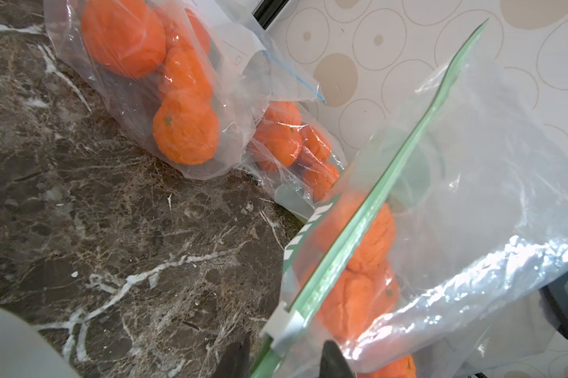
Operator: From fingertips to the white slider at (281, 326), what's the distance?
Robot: 1.2 centimeters
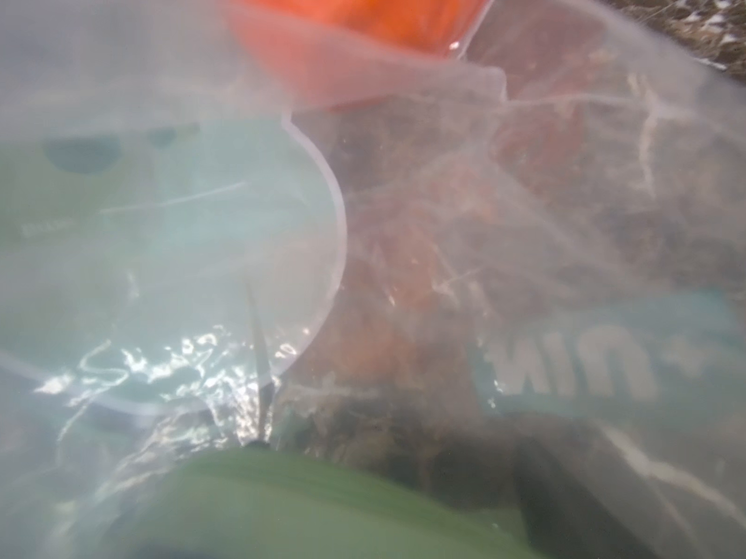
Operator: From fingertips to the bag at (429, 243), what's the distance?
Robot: 8.3 centimeters
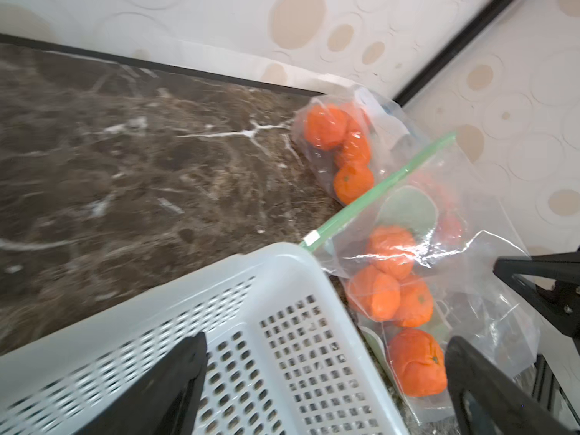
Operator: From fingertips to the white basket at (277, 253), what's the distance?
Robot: 12.1 centimeters
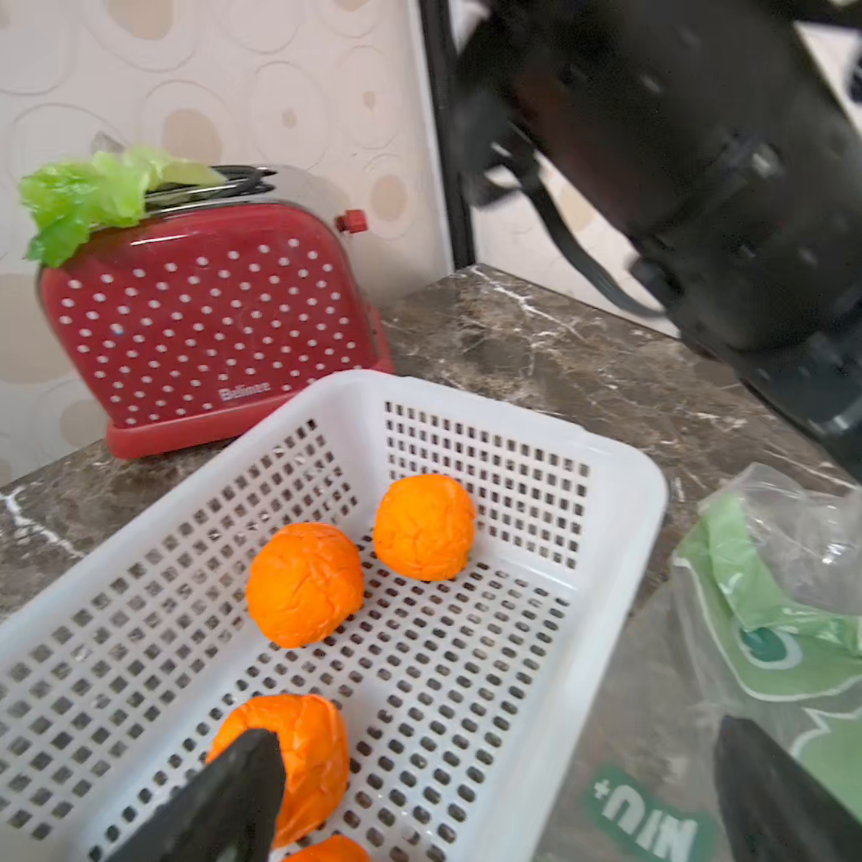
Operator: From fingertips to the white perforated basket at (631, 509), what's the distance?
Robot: 21.8 centimeters
